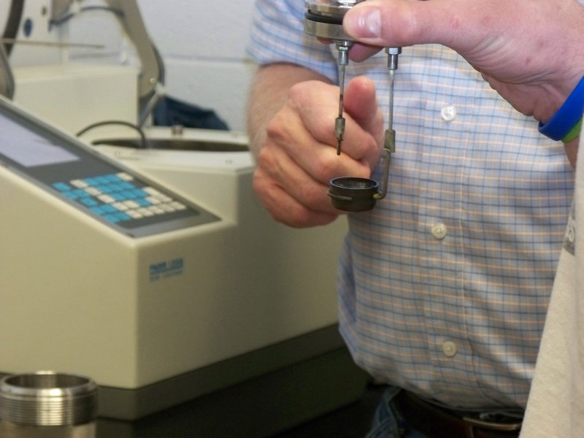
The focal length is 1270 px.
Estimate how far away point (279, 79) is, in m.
0.941
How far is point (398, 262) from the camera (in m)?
0.864
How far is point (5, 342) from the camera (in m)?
0.830
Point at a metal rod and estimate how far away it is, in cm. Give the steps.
Location: (341, 110)
Edge pixels: (339, 155), (343, 64)
Apparent span = sqrt((343 - 339)^2 + (155 - 64)^2) = 91 px
True span ≈ 5.0 cm
Distance = focal length * true span / apparent span = 1270 * 5.0 / 91 = 69.8 cm
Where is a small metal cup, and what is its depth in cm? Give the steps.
Location: (358, 190)
Edge pixels: (332, 204), (388, 174)
Apparent span = sqrt((388 - 332)^2 + (204 - 174)^2) = 64 px
True span ≈ 3.5 cm
Distance = focal length * true span / apparent span = 1270 * 3.5 / 64 = 69.5 cm
